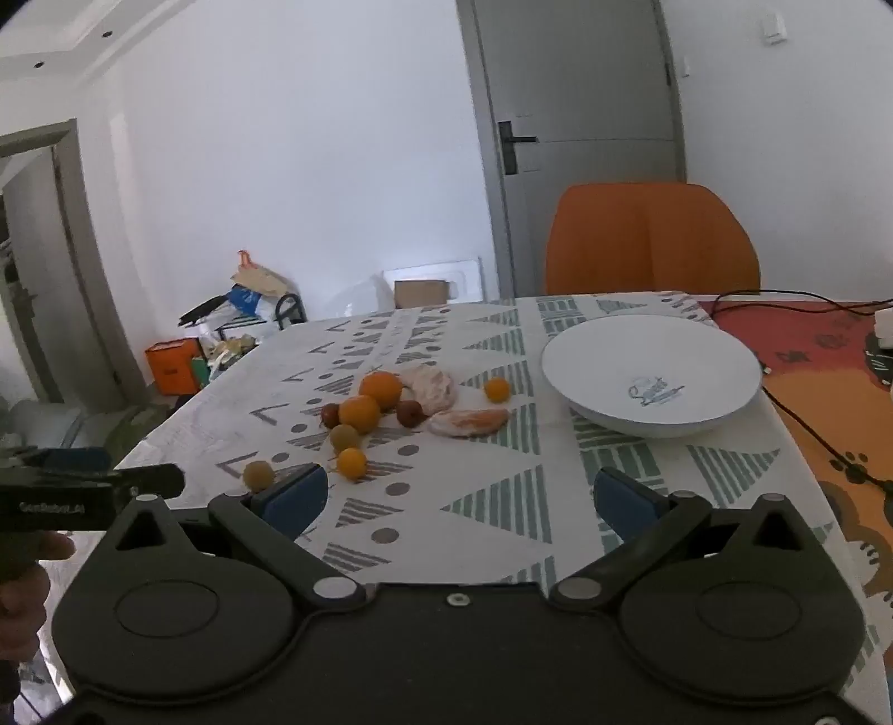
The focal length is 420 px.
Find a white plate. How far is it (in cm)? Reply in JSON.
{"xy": [649, 376], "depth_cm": 38.3}
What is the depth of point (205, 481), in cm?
33.7
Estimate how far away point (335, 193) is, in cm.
178.0
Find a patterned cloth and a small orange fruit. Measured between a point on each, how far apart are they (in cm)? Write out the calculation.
Patterned cloth: at (500, 507), depth ≈ 27.6 cm
Small orange fruit: at (361, 411), depth ≈ 37.0 cm
Gap across the image ≈ 13.0 cm
Depth gap = 37.0 − 27.6 = 9.4 cm
Total distance = √(gap across the image² + depth gap²) = √(13.0² + 9.4²) = 16.0 cm
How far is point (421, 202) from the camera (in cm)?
175.3
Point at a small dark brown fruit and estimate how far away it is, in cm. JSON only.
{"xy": [411, 416], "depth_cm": 37.5}
